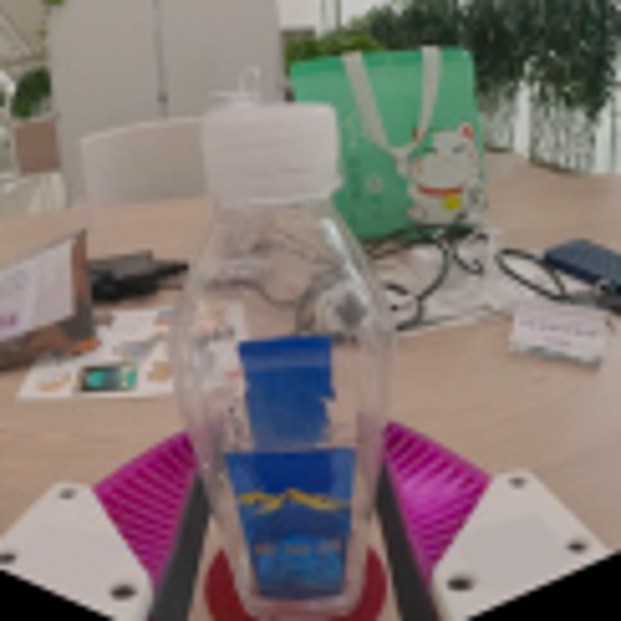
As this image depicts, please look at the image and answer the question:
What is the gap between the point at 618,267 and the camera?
421 mm

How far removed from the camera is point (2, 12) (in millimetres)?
3762

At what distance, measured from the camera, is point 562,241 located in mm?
543

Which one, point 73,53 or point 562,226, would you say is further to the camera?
point 73,53

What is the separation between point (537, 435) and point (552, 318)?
0.501 ft

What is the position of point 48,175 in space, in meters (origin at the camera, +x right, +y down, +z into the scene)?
(-1.887, -0.912, 2.687)

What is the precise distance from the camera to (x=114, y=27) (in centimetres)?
223.2

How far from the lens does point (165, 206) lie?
2.604ft

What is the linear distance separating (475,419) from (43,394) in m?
0.30

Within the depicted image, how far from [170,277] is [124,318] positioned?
0.292 feet

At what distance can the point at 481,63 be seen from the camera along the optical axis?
8.892ft

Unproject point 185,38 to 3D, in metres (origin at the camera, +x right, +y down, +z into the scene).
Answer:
(-0.789, -1.698, 2.348)

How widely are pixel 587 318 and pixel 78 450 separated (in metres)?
0.42

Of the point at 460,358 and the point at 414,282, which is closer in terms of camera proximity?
the point at 460,358

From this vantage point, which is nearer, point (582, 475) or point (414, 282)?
point (582, 475)

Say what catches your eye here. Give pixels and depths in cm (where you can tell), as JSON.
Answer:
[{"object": "green bag", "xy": [384, 124], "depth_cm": 52.6}, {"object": "clear plastic cup", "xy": [287, 470]}, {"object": "glass jar", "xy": [323, 307]}]

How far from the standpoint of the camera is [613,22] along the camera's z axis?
165.8cm

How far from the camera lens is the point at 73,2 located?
2.09 metres
